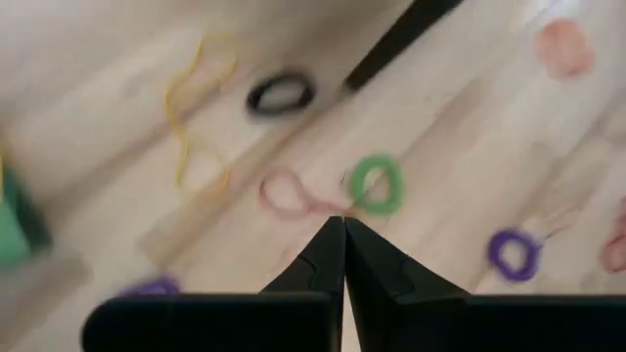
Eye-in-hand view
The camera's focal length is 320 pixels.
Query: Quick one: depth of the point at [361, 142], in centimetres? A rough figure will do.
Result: 28 cm
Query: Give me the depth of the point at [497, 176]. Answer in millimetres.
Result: 314 mm
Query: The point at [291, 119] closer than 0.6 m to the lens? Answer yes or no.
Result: yes
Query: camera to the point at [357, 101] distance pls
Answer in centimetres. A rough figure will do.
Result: 28 cm
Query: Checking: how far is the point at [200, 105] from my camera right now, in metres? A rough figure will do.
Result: 0.25 m
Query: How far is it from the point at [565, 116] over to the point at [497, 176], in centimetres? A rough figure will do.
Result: 13 cm
